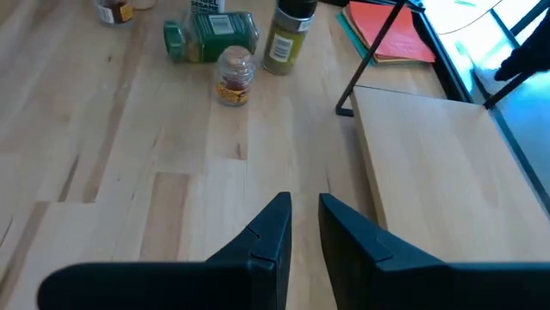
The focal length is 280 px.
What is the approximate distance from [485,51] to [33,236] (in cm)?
294.1

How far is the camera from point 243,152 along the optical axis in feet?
0.97

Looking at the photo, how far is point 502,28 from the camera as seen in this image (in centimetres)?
255.4

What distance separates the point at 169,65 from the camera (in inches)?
13.23

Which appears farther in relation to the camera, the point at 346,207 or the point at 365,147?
the point at 365,147

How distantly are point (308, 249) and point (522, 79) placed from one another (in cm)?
32.2

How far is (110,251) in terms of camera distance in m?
0.22

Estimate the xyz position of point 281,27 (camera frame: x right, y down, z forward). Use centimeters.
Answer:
(0.1, -14.7, 31.8)

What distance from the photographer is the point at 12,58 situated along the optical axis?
0.29 m

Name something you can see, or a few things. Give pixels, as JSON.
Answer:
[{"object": "black cap", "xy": [297, 7]}]

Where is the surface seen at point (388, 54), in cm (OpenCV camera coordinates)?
(16.8, -15.8, 43.3)

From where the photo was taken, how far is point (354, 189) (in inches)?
12.08

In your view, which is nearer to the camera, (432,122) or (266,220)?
(266,220)

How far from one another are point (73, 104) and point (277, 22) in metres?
0.23

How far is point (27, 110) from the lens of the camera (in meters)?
0.26

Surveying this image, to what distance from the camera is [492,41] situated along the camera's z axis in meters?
2.40

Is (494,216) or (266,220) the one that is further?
(494,216)

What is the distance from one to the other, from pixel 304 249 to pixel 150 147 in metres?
0.18
